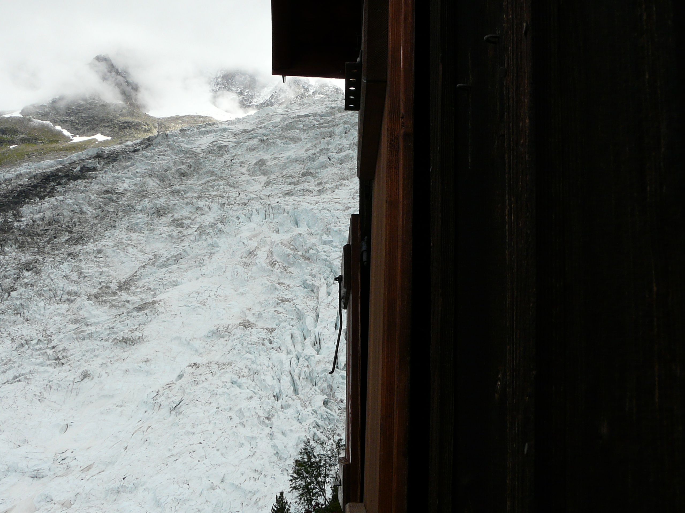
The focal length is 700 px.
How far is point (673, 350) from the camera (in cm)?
99.0
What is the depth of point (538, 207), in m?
1.132
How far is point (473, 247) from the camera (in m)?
1.306
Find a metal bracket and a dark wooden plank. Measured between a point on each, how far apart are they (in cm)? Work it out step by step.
Metal bracket: at (353, 85), depth ≈ 224.1 cm
Dark wooden plank: at (355, 372), depth ≈ 251.1 cm
Difference in the image plane ≈ 96.7 cm
Depth difference = 251.1 − 224.1 = 27.0 cm
Straight-line distance = √(difference in the image plane² + depth difference²) = √(96.7² + 27.0²) = 100.4 cm
